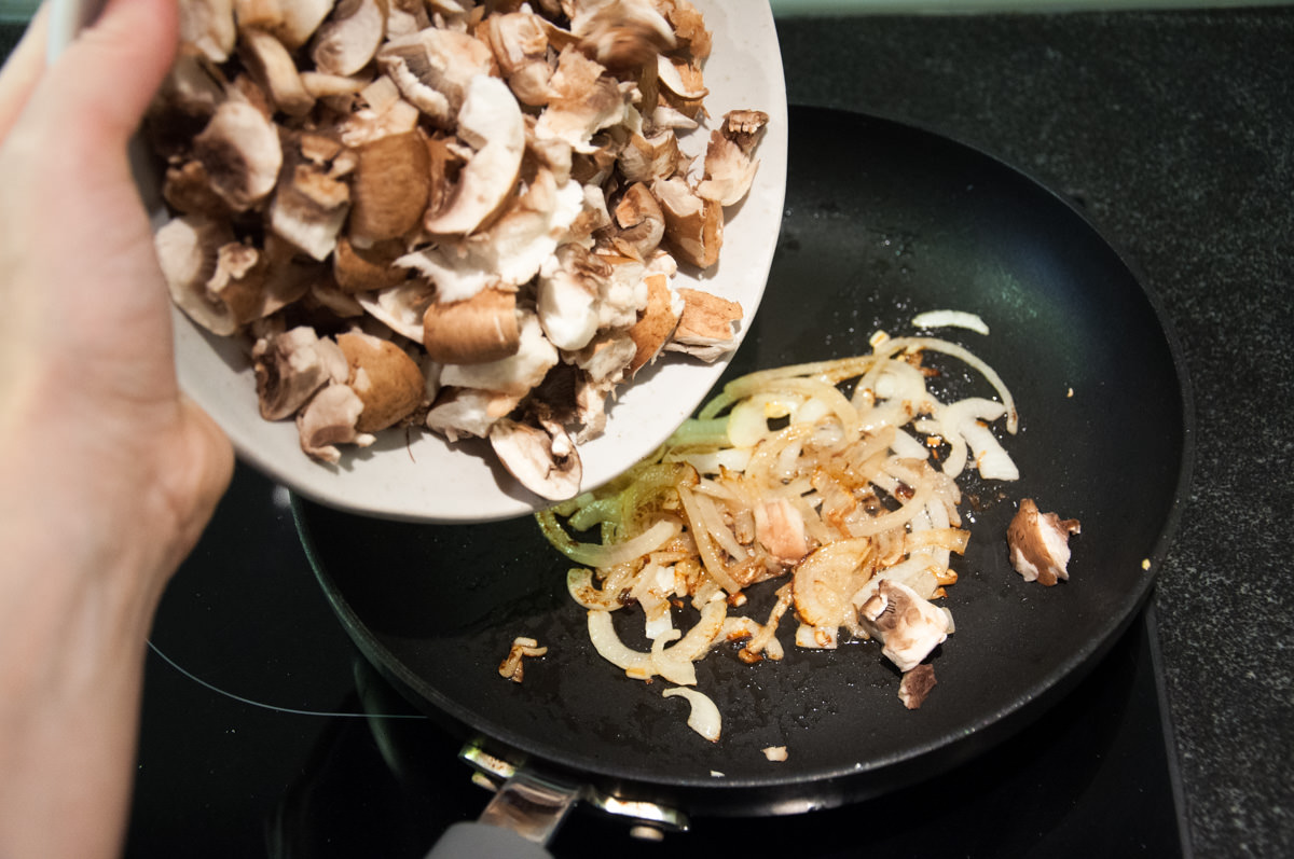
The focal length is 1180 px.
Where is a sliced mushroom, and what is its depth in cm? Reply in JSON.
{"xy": [504, 244], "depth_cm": 29.2}
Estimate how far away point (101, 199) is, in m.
0.24
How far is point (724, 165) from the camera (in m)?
0.34
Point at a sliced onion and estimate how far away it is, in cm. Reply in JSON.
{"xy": [616, 549], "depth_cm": 36.5}
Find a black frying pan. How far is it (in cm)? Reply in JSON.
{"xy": [845, 697], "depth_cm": 34.0}
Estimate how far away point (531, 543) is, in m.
0.37
